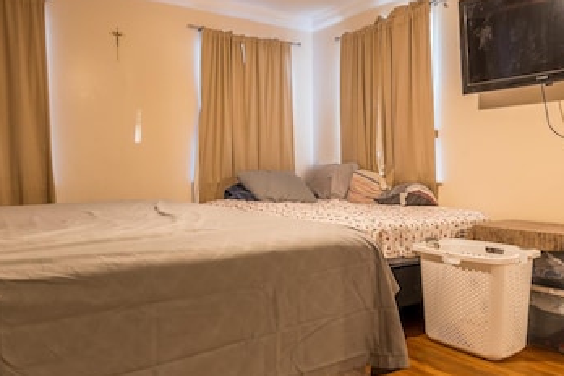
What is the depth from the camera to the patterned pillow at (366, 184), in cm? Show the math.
Edge pixels: (348, 186), (387, 186)
Actual size across the line of sight: about 32.4 cm
Apparent size = 387 - 348 = 39 px
Focal length: about 440 px
Depth = focal length * actual size / apparent size = 440 * 32.4 / 39 = 365.5 cm
